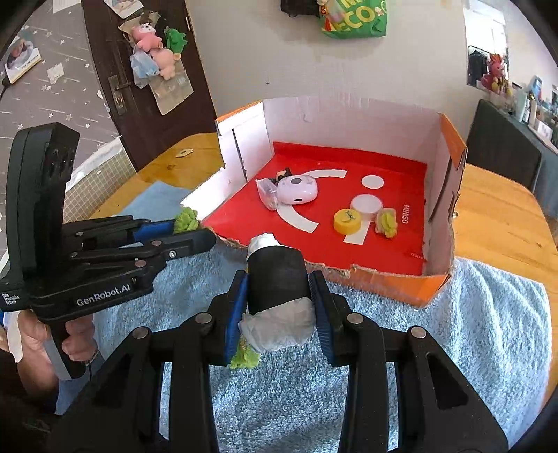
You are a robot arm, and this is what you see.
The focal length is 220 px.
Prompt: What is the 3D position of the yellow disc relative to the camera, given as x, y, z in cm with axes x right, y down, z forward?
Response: 7.4, -0.3, 21.9

